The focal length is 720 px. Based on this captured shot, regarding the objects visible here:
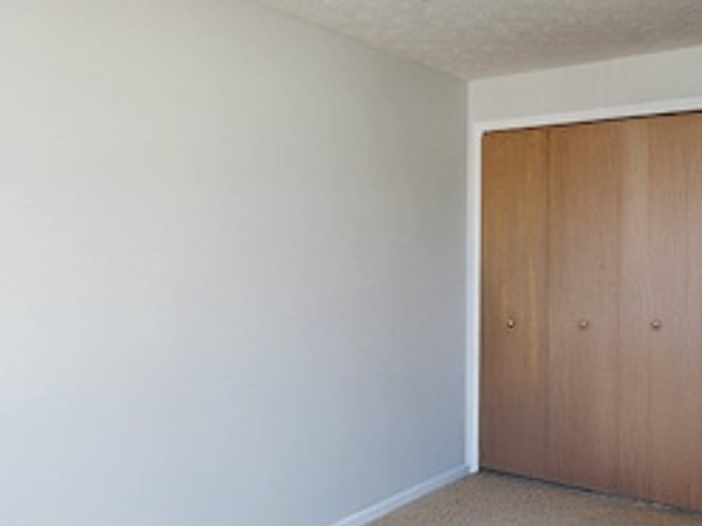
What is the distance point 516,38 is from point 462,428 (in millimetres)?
2189

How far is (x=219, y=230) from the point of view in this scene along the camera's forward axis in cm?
291

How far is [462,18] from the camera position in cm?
299

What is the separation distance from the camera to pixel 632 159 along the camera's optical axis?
3.42 meters

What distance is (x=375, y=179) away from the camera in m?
3.54

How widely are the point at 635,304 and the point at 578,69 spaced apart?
1.28 m

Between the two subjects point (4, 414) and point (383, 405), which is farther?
point (383, 405)

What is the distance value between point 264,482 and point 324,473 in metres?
0.33

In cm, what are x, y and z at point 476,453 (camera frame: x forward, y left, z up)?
(412, -76, -110)

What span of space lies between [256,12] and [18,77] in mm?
962

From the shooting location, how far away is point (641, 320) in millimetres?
3428

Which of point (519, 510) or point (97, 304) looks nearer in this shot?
point (97, 304)

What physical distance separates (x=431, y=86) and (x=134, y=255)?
1.88 meters

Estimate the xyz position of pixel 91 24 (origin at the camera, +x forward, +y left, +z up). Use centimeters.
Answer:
(255, 78, 77)

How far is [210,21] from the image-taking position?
2865 millimetres

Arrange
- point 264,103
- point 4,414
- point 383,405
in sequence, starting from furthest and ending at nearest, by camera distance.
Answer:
point 383,405
point 264,103
point 4,414

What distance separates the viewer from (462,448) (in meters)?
4.11

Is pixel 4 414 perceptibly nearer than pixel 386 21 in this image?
Yes

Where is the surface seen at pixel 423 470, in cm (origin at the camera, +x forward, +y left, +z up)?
(384, -42, -110)

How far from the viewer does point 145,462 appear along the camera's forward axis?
2.72 m

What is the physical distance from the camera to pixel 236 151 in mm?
2951

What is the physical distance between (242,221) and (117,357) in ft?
2.22

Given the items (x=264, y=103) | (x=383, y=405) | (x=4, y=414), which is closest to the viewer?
(x=4, y=414)
